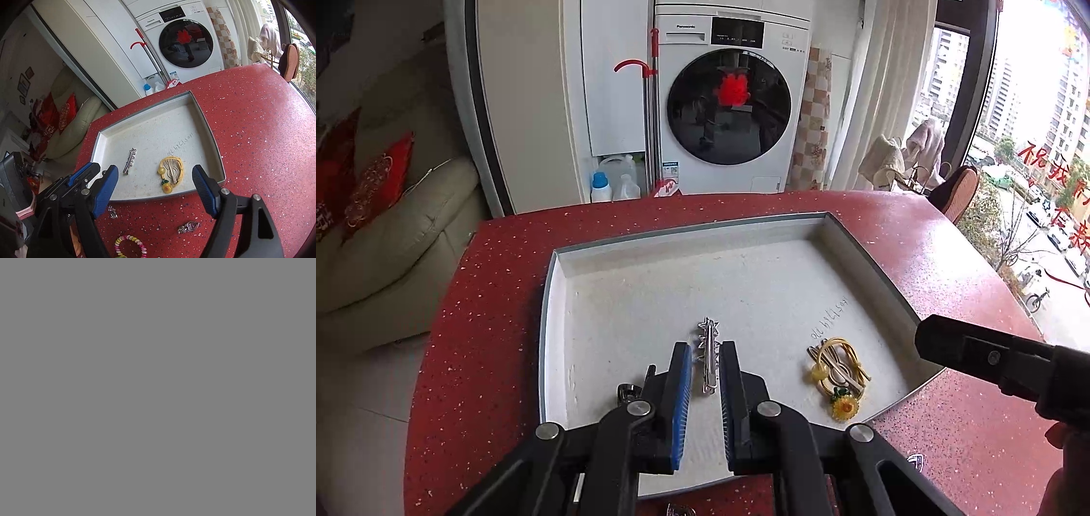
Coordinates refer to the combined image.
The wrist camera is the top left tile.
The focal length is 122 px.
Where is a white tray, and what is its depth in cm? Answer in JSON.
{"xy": [158, 129], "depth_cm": 28.7}
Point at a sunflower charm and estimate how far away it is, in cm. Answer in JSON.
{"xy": [167, 188], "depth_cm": 18.9}
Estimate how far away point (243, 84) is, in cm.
23.8
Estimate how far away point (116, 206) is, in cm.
22.1
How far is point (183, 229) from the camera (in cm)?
14.1
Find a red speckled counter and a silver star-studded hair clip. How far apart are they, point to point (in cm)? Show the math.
Red speckled counter: at (256, 139), depth ≈ 16.3 cm
Silver star-studded hair clip: at (129, 164), depth ≈ 26.2 cm
Difference across the image ≈ 24.8 cm
Depth difference = 26.2 − 16.3 = 9.9 cm
Distance = √(difference across the image² + depth difference²) = √(24.8² + 9.9²) = 26.7 cm
